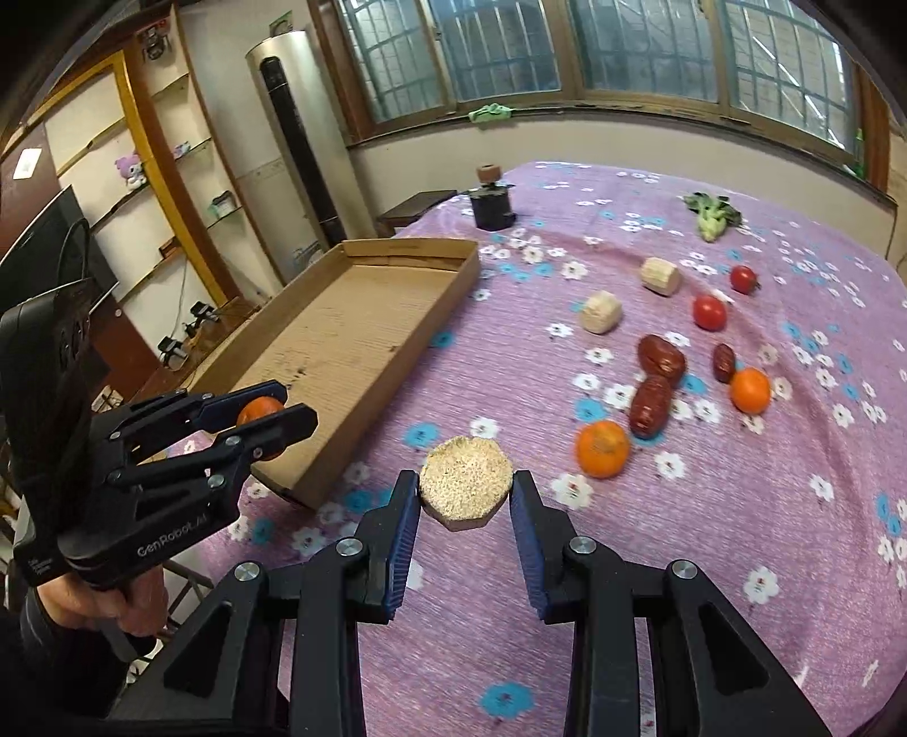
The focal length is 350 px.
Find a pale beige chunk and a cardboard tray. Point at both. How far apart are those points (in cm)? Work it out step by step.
Pale beige chunk: pixel (467, 474), depth ≈ 11.4 cm
Cardboard tray: pixel (351, 326), depth ≈ 34.2 cm
Offset across the image ≈ 15.0 cm
Depth offset = 34.2 − 11.4 = 22.8 cm
Straight-line distance = √(offset across the image² + depth offset²) = √(15.0² + 22.8²) = 27.3 cm
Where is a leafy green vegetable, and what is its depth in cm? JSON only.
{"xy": [716, 213], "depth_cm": 34.9}
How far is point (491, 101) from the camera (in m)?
1.221
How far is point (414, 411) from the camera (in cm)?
25.7
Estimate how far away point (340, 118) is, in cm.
150.2
